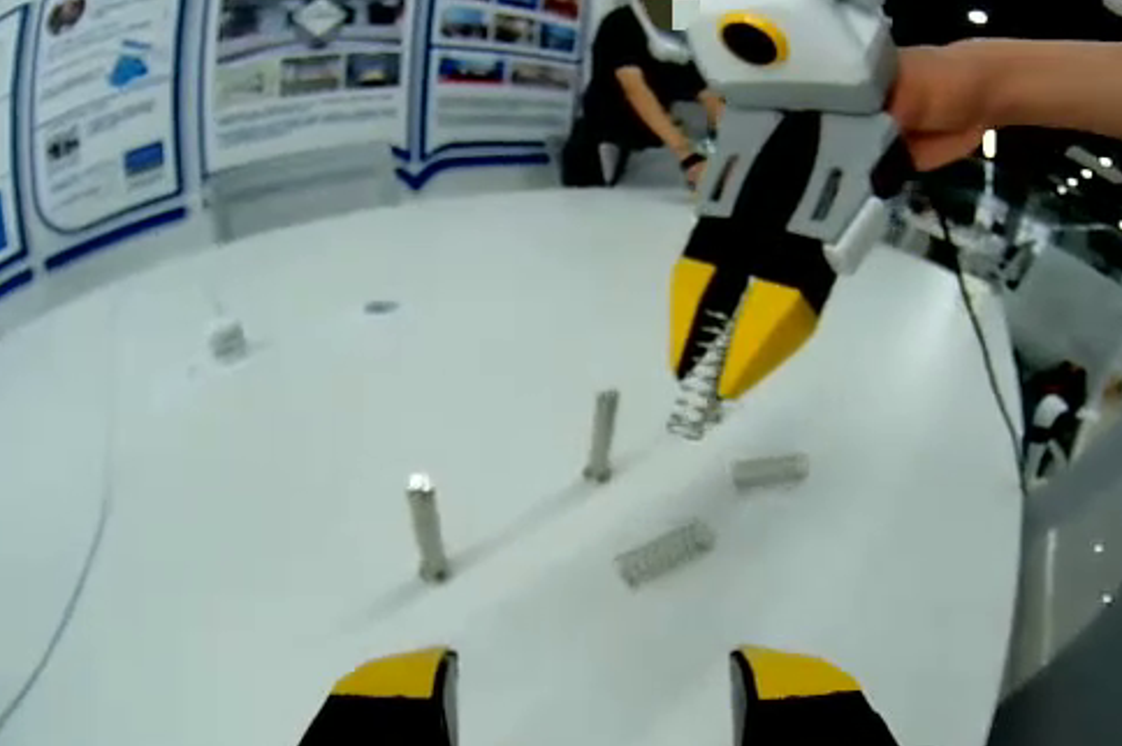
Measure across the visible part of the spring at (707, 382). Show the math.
Real size ~ 5.2 cm
Edge pixels: (688, 438), (730, 316)
Size in the image = sqrt((730 - 688)**2 + (438 - 316)**2) = 129 px
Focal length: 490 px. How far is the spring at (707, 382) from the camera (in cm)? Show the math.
Distance from the camera = focal length * real size / size in the image = 490 * 5.2 / 129 = 19.8 cm
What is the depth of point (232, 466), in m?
0.261
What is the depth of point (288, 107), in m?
1.410
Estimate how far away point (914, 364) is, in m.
0.512
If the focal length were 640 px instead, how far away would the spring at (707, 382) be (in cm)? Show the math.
Distance from the camera = focal length * real size / size in the image = 640 * 5.2 / 129 = 25.8 cm
